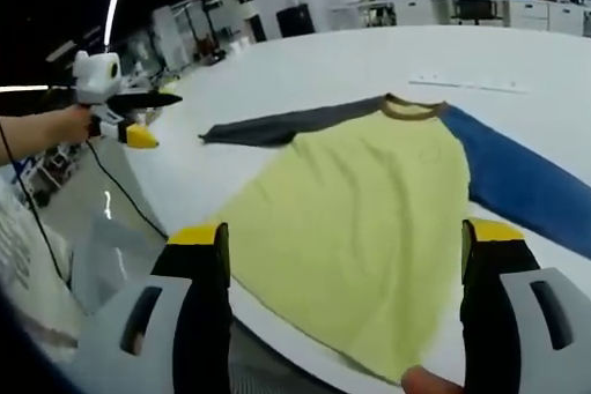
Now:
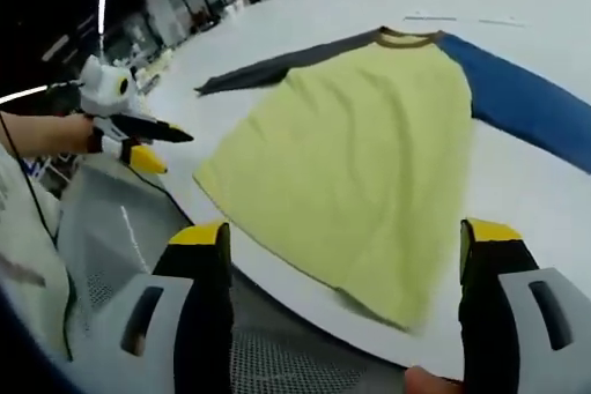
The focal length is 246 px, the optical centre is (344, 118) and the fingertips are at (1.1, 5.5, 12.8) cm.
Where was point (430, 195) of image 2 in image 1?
[428, 276]
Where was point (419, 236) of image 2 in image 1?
[416, 309]
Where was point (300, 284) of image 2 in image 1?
[303, 343]
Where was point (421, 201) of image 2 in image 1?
[419, 281]
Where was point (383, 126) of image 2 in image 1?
[386, 205]
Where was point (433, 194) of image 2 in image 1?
[430, 275]
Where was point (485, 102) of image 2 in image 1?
[482, 183]
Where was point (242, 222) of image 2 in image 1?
[248, 283]
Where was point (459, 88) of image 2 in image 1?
[459, 168]
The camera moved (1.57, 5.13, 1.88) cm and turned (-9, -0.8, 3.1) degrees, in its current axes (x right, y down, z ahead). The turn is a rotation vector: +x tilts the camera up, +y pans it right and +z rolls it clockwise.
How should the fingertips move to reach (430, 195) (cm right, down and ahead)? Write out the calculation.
In image 1: (428, 276)
Lens distortion: too large to triangulate
Estimated depth ~ 19.3 cm
Right of the camera ~ 7.4 cm
Down from the camera ~ 6.6 cm
From the fingertips = (right, down, depth) - fingertips = (7.4, 6.6, 19.3) - (1.1, 5.5, 12.8) = (6.3, 1.1, 6.5) cm
Between the fingers? no
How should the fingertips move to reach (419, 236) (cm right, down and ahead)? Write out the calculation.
In image 1: (416, 309)
Lens distortion: too large to triangulate
Estimated depth ~ 17.3 cm
Right of the camera ~ 5.9 cm
Down from the camera ~ 9.4 cm
From the fingertips = (right, down, depth) - fingertips = (5.9, 9.4, 17.3) - (1.1, 5.5, 12.8) = (4.8, 3.9, 4.5) cm
Between the fingers? no
